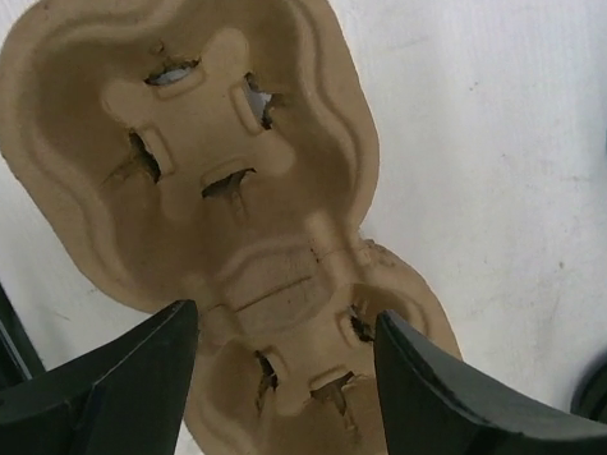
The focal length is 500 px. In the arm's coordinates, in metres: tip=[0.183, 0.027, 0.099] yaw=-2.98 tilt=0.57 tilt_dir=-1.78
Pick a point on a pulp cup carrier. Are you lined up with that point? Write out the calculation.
Pulp cup carrier: at (229, 164)
Spot straight below the gripper: (265, 260)
Error right in the image ≈ -0.008 m
Error up in the image ≈ 0.026 m
Image right, in the arm's axes = (cos(yaw), sin(yaw)) = (cos(-2.98), sin(-2.98)) = (-0.987, -0.161)
Image up, in the arm's axes = (-sin(yaw), cos(yaw)) = (0.161, -0.987)
Move = error right · image right + error up · image up = -0.008 · (-0.987, -0.161) + 0.026 · (0.161, -0.987) = (0.012, -0.024) m
New position = tip + move = (0.183, 0.027) + (0.012, -0.024) = (0.195, 0.003) m
Distance to move = √(0.012² + (-0.024)²) = 0.027 m
Lined up (within 0.02 m)? 0.027 ≥ 0.02, so no
